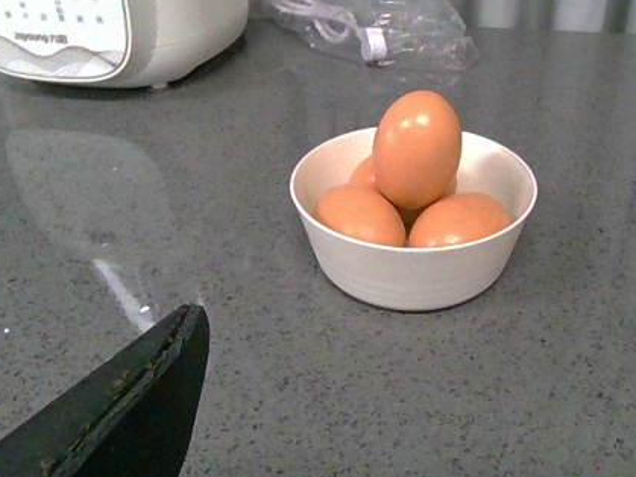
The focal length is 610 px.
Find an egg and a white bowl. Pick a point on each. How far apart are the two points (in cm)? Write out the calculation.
Egg: at (418, 132), depth ≈ 27.3 cm
White bowl: at (404, 280), depth ≈ 25.7 cm
Offset in the image plane ≈ 6.4 cm
Depth offset = 27.3 - 25.7 = 1.6 cm
Straight-line distance = √(offset in the image plane² + depth offset²) = √(6.4² + 1.6²) = 6.6 cm
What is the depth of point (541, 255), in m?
0.318
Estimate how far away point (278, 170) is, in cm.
39.3
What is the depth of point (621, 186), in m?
0.383
